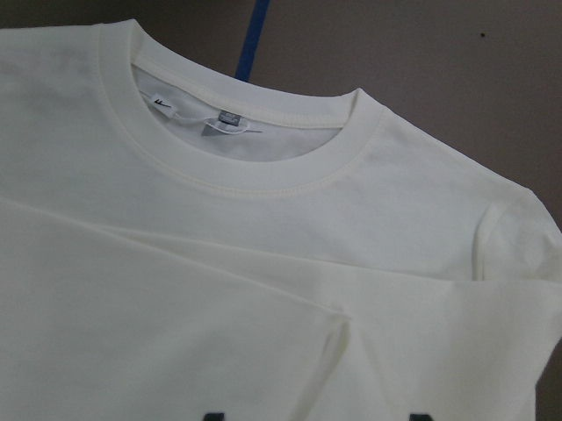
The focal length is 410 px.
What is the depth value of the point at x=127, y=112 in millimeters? The depth is 262 millimetres.
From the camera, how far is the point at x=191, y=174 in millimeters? Somewhere near 256 millimetres.
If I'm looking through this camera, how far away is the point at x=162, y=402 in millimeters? Approximately 209 millimetres.
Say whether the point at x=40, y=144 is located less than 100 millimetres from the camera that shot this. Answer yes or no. No.
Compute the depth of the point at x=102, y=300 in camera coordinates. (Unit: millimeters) It's roughly 222 millimetres from the lens.
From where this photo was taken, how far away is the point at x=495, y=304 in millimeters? The point at x=495, y=304 sits about 247 millimetres away.
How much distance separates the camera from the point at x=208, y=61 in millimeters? Around 289 millimetres.
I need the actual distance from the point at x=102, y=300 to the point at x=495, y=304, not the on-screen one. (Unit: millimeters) Close to 230 millimetres.
